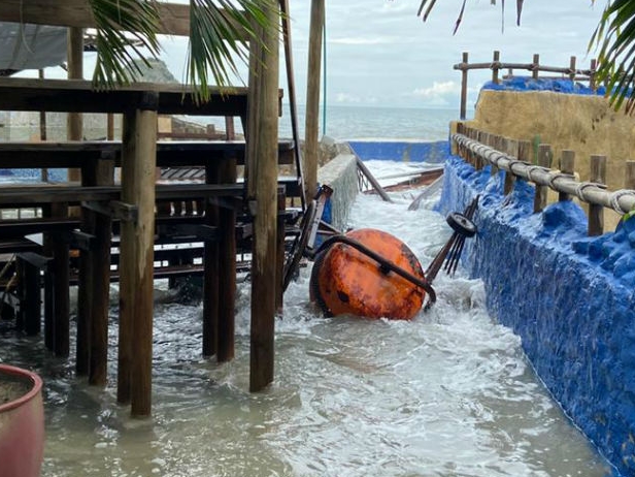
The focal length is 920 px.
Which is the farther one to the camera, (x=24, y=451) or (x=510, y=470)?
(x=510, y=470)

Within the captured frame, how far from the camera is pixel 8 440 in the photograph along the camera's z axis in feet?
11.6

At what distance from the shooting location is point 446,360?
7.47 metres

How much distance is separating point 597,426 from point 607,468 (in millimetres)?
345

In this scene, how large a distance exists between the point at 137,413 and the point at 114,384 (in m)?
0.95

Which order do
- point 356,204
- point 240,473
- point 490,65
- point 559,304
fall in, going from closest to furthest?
point 240,473 → point 559,304 → point 356,204 → point 490,65

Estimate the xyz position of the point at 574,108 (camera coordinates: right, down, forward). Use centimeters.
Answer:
(662, -333, 2340)

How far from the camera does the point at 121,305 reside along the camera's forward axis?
6.11 metres

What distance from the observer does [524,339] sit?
7445 millimetres

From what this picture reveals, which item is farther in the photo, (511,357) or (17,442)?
(511,357)

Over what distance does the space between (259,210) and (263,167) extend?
11.0 inches

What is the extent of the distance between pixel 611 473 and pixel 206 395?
9.30 feet

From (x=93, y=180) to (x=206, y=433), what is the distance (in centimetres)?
230

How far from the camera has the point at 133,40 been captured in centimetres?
557

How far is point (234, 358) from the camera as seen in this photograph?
7401 millimetres

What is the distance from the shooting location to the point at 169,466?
16.9 feet

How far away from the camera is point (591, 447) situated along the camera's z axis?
5321mm

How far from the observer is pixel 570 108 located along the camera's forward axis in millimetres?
23395

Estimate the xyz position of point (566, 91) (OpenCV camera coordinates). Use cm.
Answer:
(673, -397, 2458)

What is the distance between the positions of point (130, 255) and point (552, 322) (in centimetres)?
292

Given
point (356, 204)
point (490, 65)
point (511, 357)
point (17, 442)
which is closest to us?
point (17, 442)

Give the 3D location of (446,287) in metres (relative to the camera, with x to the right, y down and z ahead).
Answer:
(1.42, 0.54, 10.08)

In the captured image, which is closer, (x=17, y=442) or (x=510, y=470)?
(x=17, y=442)
